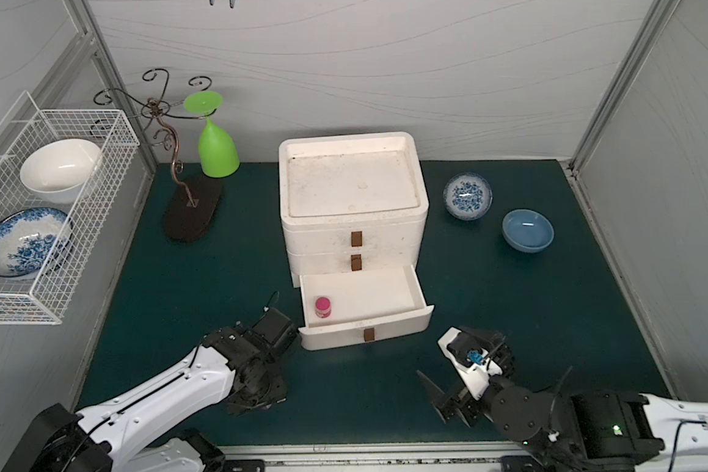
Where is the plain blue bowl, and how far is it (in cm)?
(529, 231), 107.6 cm
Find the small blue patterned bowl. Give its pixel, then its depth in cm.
(468, 196), 113.8 cm
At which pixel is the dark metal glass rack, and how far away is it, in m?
(185, 218), 1.101 m
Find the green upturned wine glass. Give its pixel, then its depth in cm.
(217, 156), 94.5 cm
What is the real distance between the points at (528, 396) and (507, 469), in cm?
36.5
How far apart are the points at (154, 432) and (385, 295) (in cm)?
55.4
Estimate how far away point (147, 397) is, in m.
0.490
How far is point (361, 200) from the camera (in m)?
0.848
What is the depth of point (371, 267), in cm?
91.0
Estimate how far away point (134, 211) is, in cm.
118.0
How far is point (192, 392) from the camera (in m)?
0.524
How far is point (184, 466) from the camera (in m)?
0.602
